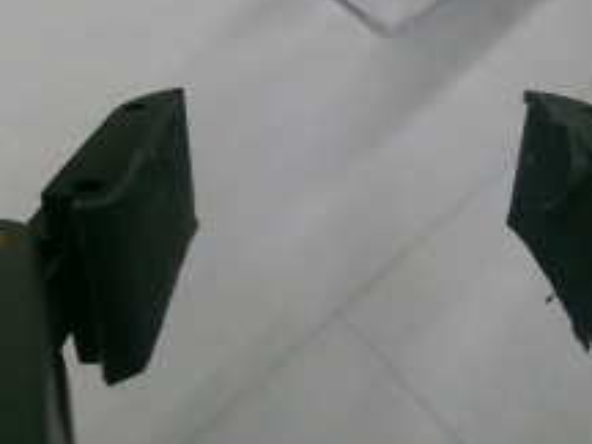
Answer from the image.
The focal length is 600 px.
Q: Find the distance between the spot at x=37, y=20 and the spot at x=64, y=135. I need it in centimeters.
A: That's roughly 5.2 centimeters.
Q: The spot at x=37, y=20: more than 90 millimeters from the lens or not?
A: Yes
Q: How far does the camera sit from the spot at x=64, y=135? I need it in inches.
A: Roughly 7.3 inches.
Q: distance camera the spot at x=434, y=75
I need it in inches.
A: It's roughly 7.6 inches from the lens.
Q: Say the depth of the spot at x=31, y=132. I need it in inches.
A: About 7.4 inches from the camera.
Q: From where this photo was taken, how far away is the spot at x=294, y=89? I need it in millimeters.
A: Around 191 millimeters.
